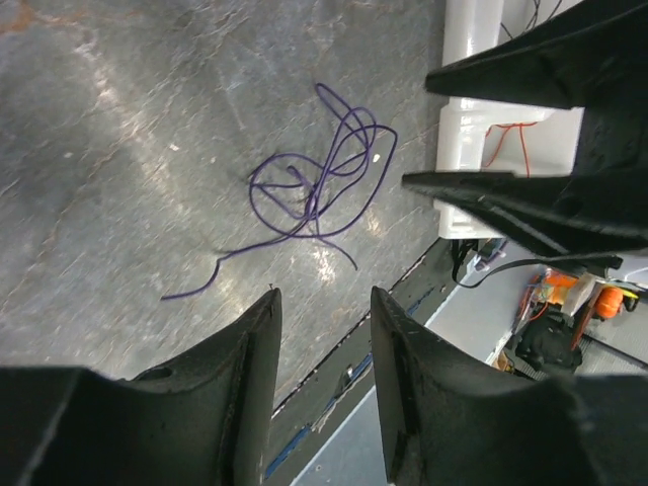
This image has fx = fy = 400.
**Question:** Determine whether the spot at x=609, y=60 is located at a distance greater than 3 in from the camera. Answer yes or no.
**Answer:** yes

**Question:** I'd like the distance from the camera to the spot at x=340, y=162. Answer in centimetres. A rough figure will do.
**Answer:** 27 cm

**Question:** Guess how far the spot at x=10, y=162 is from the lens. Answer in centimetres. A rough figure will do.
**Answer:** 14 cm

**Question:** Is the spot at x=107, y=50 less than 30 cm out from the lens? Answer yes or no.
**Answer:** yes

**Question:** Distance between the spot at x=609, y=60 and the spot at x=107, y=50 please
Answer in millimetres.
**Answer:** 191 mm

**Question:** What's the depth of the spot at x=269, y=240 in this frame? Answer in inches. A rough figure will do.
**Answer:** 10 in

